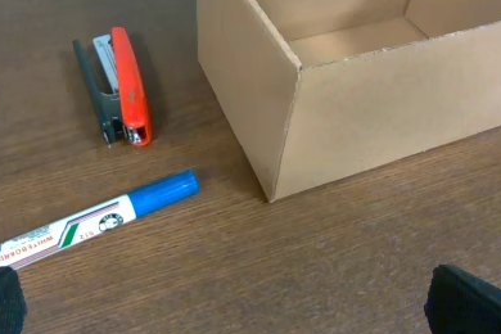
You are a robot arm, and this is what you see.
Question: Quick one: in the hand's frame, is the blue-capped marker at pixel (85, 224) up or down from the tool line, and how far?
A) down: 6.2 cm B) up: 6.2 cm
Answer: A

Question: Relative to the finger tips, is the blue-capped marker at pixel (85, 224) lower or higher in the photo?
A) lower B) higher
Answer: B

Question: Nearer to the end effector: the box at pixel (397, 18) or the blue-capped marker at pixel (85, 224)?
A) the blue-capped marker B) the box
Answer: A

